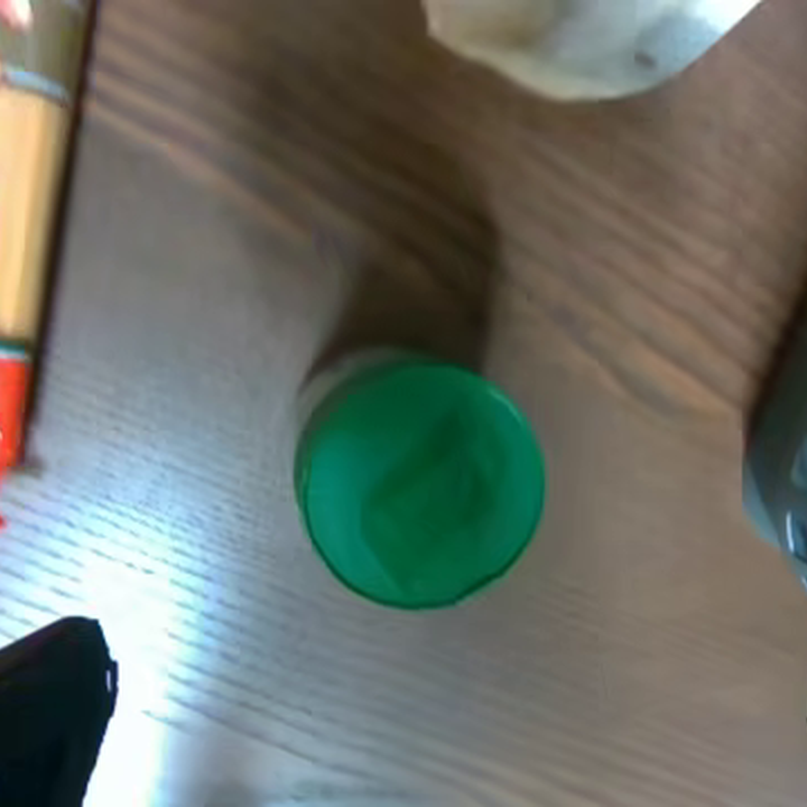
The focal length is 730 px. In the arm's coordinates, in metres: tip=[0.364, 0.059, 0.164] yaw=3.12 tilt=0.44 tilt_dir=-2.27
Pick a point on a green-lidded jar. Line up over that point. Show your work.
Green-lidded jar: pixel (418, 451)
Spot straight below the gripper: (352, 495)
Error right in the picture ~ 0.018 m
Error up in the picture ~ 0.010 m
Picture right, in the arm's axes = (cos(yaw), sin(yaw)) = (cos(3.12), sin(3.12)) = (-1.000, 0.022)
Picture up, in the arm's axes = (-sin(yaw), cos(yaw)) = (-0.022, -1.000)
Move = error right * picture right + error up * picture up = 0.018 * (-1.000, 0.022) + 0.010 * (-0.022, -1.000) = (-0.018, -0.010) m
Target = tip + move = (0.364, 0.059) + (-0.018, -0.010) = (0.346, 0.049) m
Length of the move = sqrt((-0.018)**2 + (-0.010)**2) = 0.021 m
Lined up before the move (within 0.02 m)? 0.021 >= 0.02, so no
